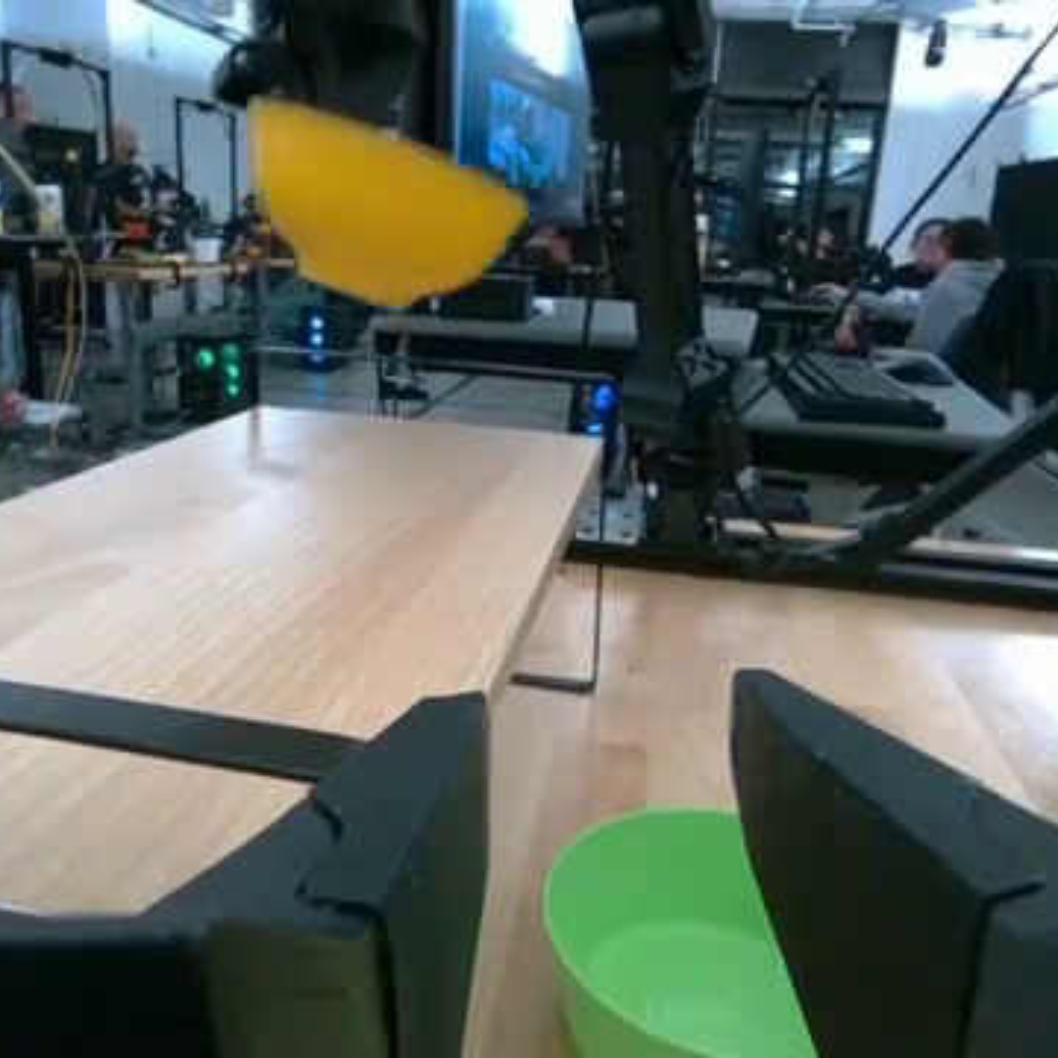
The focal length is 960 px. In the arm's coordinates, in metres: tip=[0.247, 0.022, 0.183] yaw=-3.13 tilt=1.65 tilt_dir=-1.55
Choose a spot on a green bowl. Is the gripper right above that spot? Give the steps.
Green bowl: at (677, 988)
Going straight down, the gripper lands at: (570, 1032)
Error right in the picture ≈ 0.057 m
Error up in the picture ≈ 0.171 m
Picture right, in the arm's axes = (cos(yaw), sin(yaw)) = (cos(-3.13), sin(-3.13)) = (-1.000, -0.012)
Picture up, in the arm's axes = (-sin(yaw), cos(yaw)) = (0.012, -1.000)
Move = error right · picture right + error up · picture up = 0.057 · (-1.000, -0.012) + 0.171 · (0.012, -1.000) = (-0.055, -0.172) m
Goal = tip + move = (0.247, 0.022) + (-0.055, -0.172) = (0.192, -0.150) m
Length of the move = √((-0.055)² + (-0.172)²) = 0.181 m
Lined up (within 0.02 m)? 0.181 ≥ 0.02, so no
